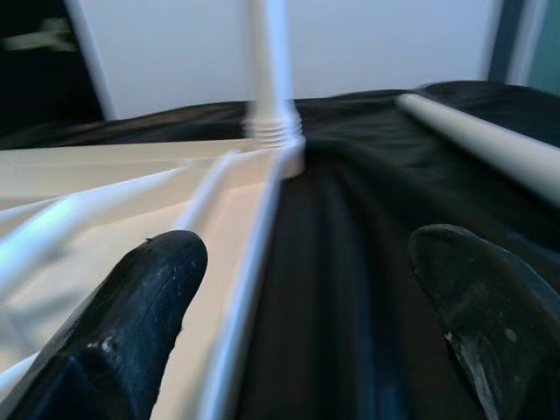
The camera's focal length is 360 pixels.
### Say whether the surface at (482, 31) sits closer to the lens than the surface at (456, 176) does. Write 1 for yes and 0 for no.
0

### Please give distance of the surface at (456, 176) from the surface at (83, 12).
Estimated: 70.4 centimetres.

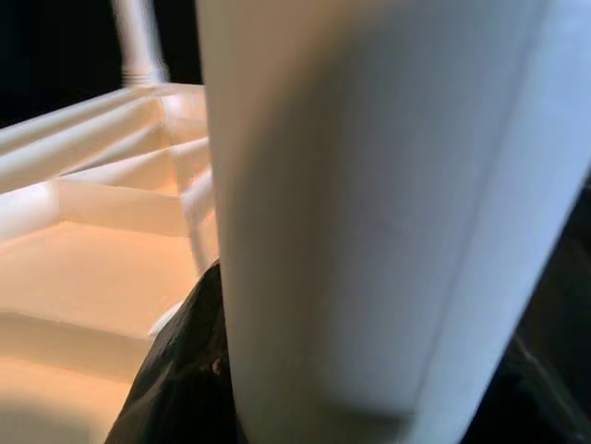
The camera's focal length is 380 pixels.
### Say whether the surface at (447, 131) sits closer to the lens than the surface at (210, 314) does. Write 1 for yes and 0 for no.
1

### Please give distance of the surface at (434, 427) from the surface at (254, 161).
Estimated: 4.8 centimetres.

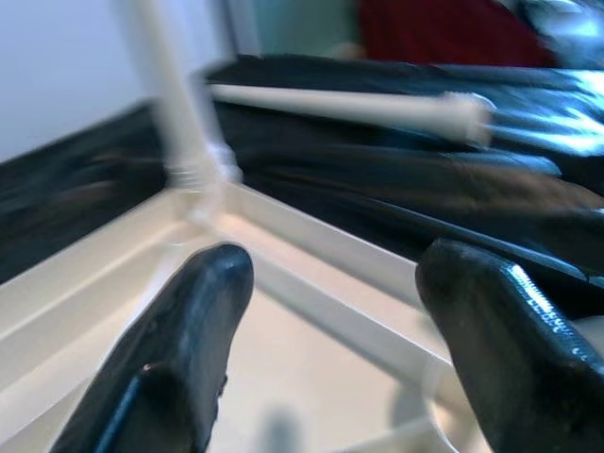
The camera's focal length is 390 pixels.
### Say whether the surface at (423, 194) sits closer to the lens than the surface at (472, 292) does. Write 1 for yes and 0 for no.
0

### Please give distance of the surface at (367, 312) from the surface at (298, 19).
Estimated: 78.9 centimetres.

